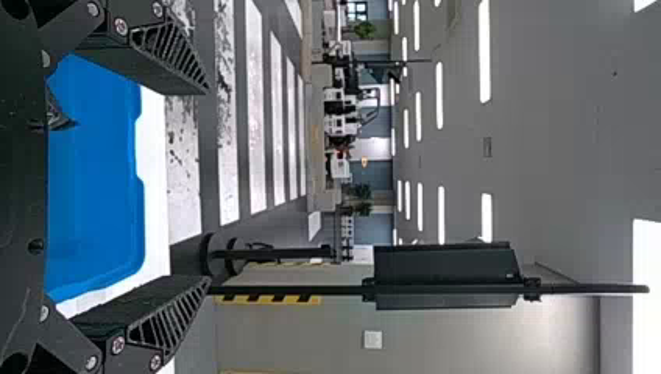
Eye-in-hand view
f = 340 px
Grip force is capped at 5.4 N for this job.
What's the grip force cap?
The grip force cap is 5.4 N.
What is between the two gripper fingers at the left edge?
It is a blue plastic bin.
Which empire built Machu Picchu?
The Inca Empire
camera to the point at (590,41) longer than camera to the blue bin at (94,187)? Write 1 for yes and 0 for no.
1
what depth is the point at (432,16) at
As far as I can tell, the point at (432,16) is 710 cm from the camera.
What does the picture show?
A sideways view of a large indoor space with ceiling lights, seen past black gripper fingers and a blue bin on a white surface.
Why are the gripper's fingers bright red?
The gripper's fingers are actually black, not red.
